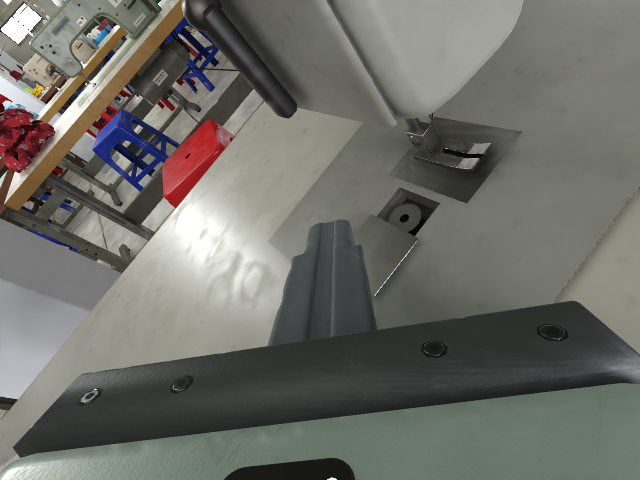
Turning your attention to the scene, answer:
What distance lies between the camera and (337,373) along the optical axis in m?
0.065

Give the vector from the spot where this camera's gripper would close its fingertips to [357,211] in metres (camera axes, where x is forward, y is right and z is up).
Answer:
(0.046, 0.018, 0.020)

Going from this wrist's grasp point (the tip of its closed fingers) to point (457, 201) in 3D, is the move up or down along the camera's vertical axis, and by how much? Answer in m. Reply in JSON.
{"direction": "up", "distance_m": 0.022}

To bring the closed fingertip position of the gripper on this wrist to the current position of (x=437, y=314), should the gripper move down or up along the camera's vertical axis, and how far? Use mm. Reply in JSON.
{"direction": "down", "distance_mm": 34}

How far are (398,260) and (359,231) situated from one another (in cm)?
3.7

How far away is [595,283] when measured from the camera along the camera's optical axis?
0.456ft

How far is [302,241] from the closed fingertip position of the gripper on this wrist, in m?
0.065

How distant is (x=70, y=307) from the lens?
610 millimetres

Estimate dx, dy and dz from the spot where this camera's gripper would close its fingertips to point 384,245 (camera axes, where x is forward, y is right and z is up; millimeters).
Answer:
(18, 30, -2)

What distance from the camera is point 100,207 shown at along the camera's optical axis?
168.2 centimetres

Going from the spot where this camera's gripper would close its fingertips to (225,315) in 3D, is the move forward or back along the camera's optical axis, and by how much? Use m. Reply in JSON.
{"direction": "forward", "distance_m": 0.072}

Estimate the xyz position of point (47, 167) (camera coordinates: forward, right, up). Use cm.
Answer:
(129.7, -100.1, 26.6)

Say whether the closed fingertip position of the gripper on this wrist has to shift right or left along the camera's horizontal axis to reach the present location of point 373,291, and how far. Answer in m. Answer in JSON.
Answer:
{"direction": "right", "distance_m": 0.022}

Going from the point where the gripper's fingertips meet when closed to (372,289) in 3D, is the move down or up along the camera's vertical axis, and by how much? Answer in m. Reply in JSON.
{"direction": "down", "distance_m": 0.026}

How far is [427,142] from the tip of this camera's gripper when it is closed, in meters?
0.084

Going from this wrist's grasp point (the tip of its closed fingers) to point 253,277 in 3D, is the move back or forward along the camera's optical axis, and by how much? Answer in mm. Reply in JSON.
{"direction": "forward", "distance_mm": 76}

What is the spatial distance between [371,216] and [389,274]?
0.044 meters

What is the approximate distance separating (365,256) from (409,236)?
0.028 m

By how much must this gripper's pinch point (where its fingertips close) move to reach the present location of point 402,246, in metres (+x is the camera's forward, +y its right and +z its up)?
(0.011, 0.039, -0.002)

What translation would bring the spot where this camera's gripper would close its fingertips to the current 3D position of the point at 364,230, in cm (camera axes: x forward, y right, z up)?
(3.3, 2.0, 0.7)
